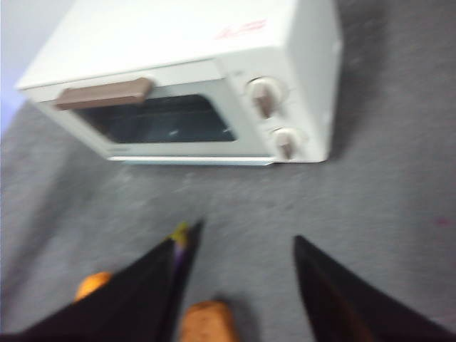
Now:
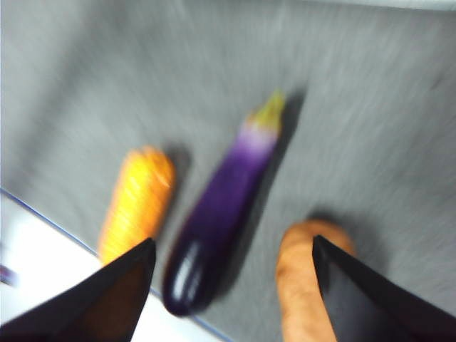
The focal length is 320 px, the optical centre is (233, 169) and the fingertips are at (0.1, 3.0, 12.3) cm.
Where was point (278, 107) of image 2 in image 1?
[184, 228]
